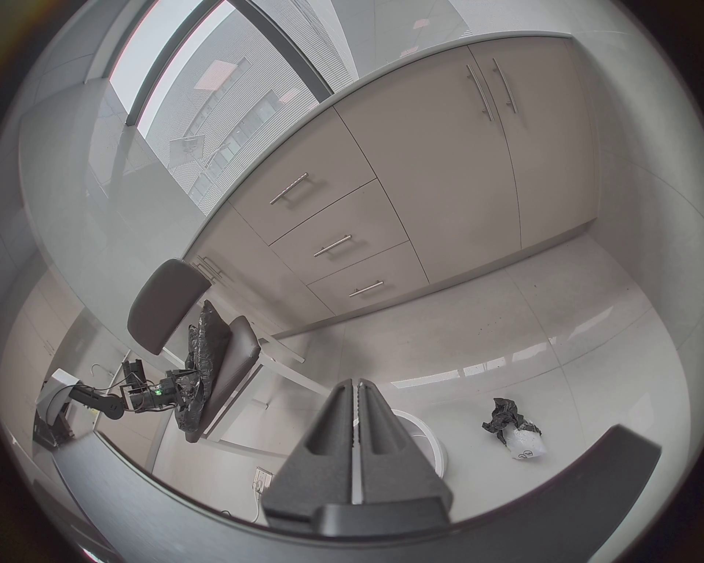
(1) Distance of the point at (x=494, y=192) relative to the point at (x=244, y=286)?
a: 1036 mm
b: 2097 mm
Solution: a
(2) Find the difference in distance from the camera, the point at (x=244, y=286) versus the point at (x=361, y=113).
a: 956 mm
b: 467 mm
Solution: b
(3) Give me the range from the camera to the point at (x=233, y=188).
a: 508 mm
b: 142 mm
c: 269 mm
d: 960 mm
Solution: a
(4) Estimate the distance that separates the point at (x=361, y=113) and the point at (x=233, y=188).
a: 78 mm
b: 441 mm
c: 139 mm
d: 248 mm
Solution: b
